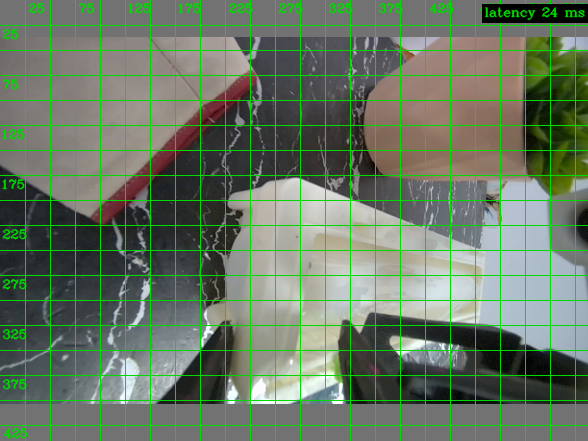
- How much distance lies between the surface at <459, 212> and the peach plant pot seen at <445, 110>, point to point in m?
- It's about 0.382 metres.
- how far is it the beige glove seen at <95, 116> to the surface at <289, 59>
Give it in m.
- That's roughly 0.142 metres.
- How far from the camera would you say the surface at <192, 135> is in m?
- The surface at <192, 135> sits about 0.128 metres away.
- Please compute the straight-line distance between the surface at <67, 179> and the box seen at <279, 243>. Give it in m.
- Best guess: 0.103 metres.
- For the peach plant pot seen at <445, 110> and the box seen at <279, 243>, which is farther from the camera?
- The peach plant pot lies farther out.
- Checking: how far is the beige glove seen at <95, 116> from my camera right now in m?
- Somewhere near 0.099 metres.
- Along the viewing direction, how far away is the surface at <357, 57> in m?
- Looks like 0.221 metres.
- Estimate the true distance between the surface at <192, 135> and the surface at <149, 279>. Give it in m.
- Around 0.085 metres.
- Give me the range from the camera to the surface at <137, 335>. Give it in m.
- Looks like 0.120 metres.
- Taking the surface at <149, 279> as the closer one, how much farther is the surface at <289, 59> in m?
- By about 0.049 metres.
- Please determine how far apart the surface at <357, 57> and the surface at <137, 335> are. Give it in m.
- About 0.297 metres apart.
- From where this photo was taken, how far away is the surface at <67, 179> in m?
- 0.095 metres or so.
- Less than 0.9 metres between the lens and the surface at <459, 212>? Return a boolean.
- True
